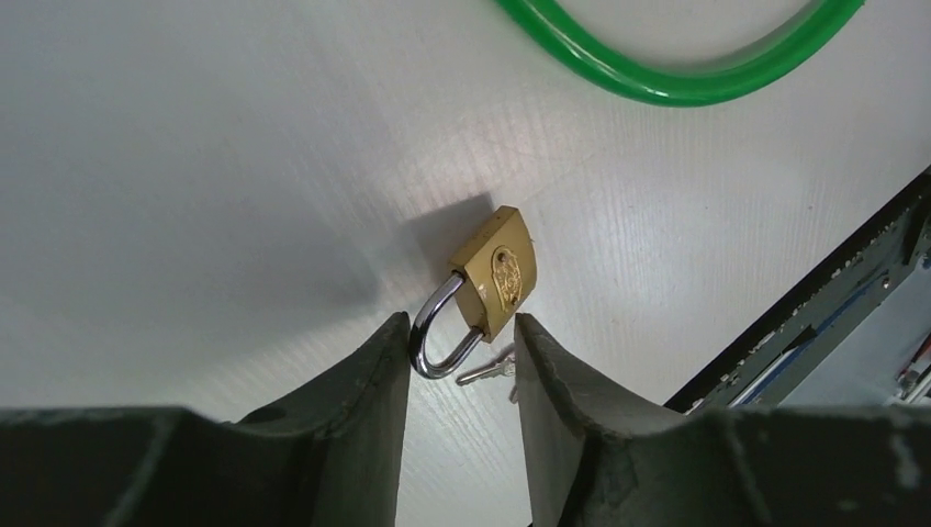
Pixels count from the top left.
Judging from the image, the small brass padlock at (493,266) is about 6 cm long.
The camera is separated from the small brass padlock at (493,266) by 14 cm.
